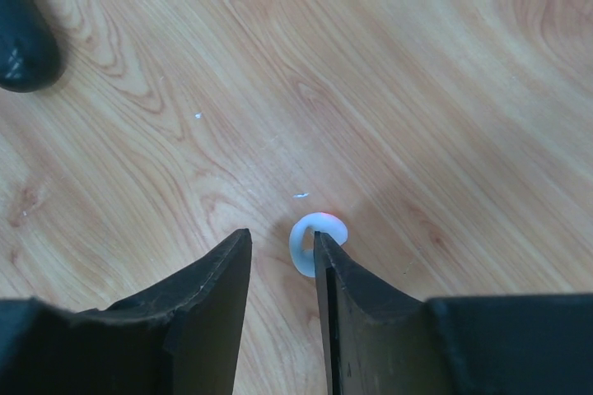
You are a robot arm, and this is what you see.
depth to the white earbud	16.4 cm
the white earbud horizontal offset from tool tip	right: 1.6 cm
